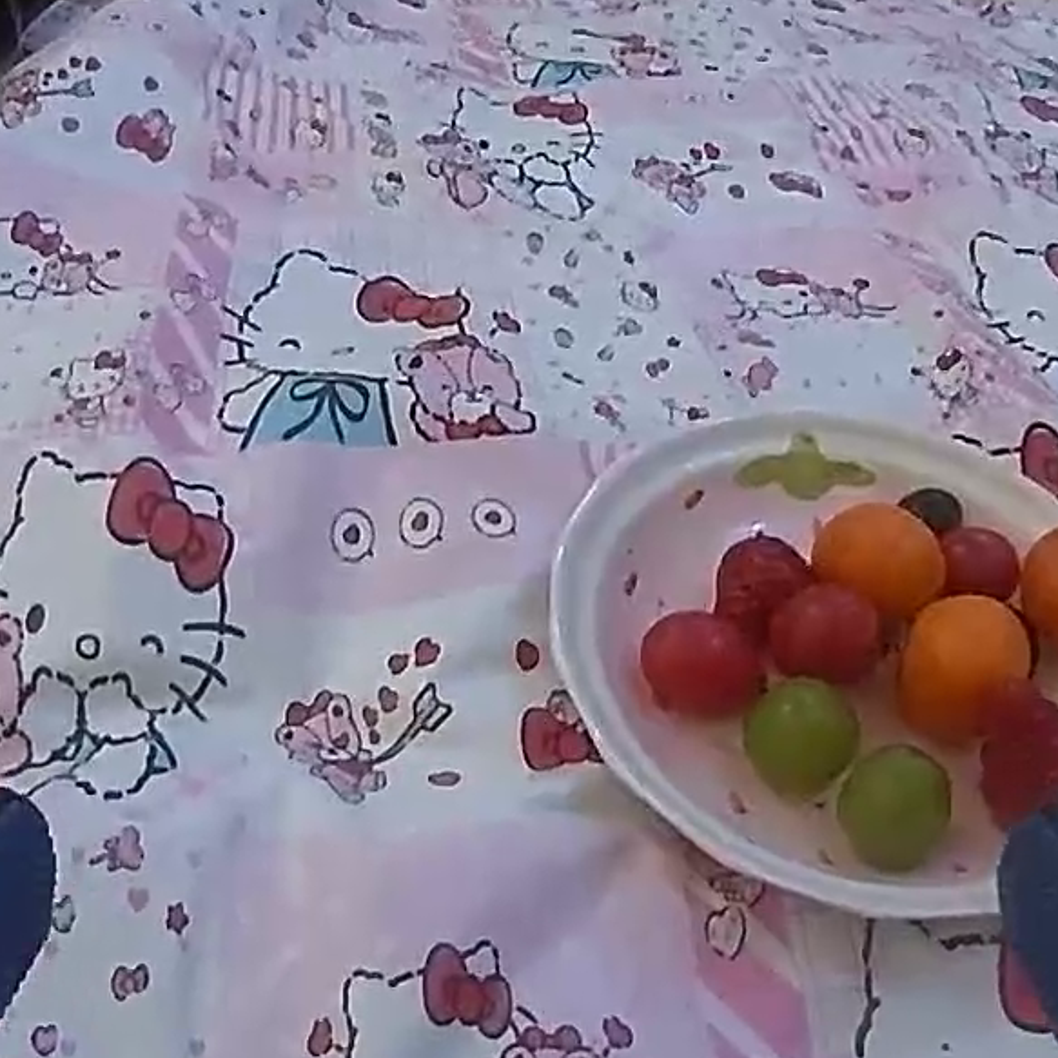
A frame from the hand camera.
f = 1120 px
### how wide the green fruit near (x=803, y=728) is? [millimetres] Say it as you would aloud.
thirty-two millimetres

